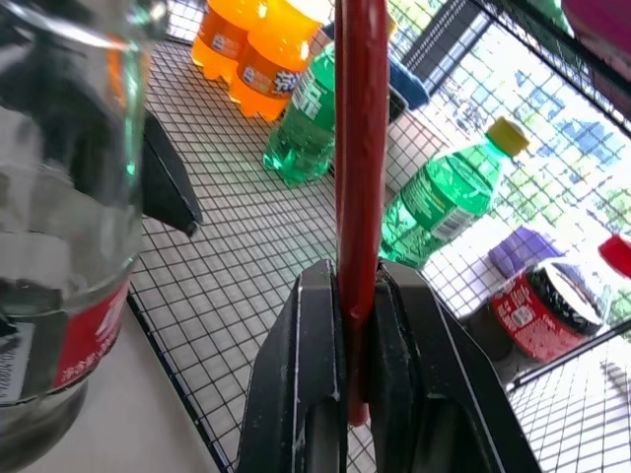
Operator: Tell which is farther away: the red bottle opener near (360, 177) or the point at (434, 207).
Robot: point at (434, 207)
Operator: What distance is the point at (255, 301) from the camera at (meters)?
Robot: 0.237
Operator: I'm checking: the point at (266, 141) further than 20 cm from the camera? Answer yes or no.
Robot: yes
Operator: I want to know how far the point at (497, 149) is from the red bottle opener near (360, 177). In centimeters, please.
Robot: 25.9
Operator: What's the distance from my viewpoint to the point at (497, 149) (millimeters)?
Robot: 281
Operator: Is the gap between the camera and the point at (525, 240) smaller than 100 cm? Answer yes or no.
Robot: yes
